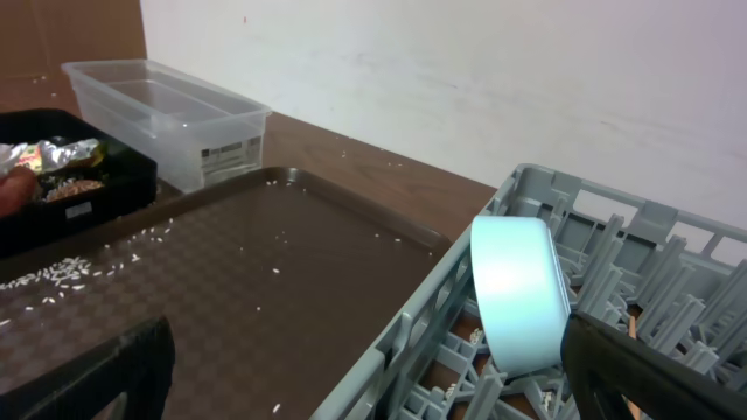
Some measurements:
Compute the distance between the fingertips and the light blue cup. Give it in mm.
roughly 161 mm
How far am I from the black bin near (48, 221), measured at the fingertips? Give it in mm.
roughly 398 mm
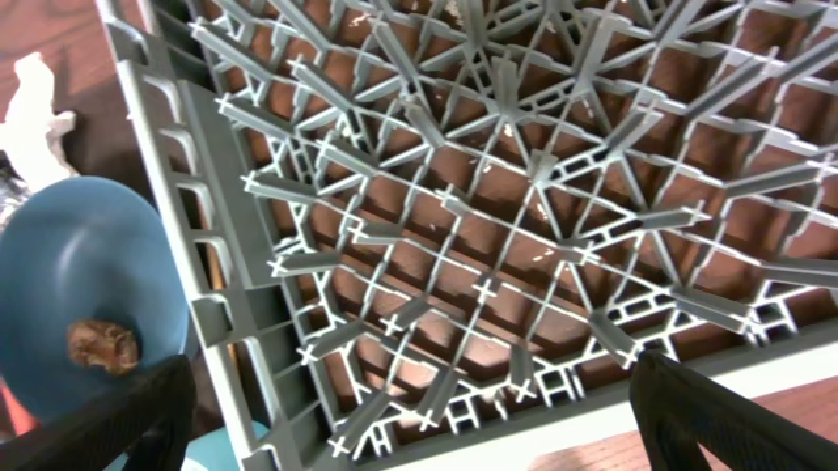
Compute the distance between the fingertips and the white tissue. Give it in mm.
roughly 449 mm
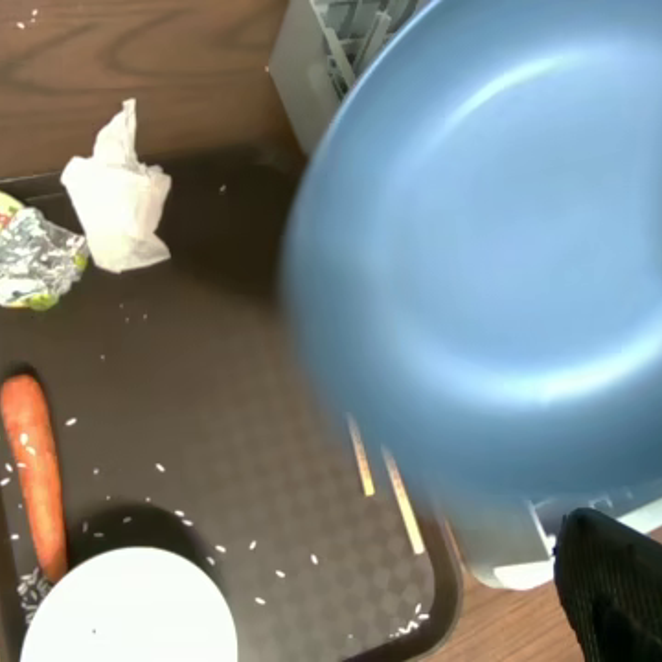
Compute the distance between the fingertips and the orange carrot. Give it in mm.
roughly 333 mm
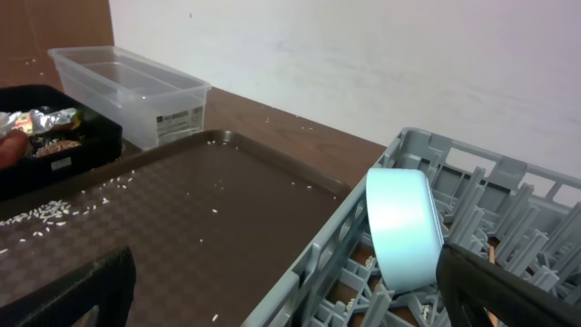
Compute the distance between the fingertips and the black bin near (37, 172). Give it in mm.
roughly 398 mm
